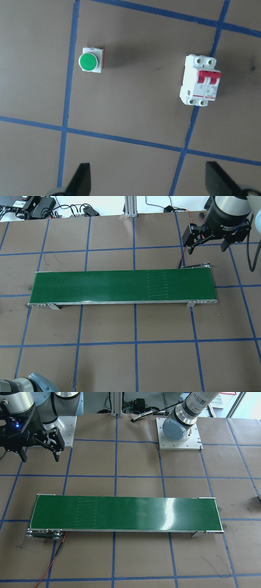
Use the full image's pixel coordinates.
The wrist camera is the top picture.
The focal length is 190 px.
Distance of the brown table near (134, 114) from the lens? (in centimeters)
about 35.7 cm
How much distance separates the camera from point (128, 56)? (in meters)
about 0.329 m
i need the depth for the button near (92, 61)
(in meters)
about 0.271 m
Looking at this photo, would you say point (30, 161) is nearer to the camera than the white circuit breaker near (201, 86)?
nope
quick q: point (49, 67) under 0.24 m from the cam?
nope
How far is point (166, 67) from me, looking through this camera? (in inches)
about 13.1 in
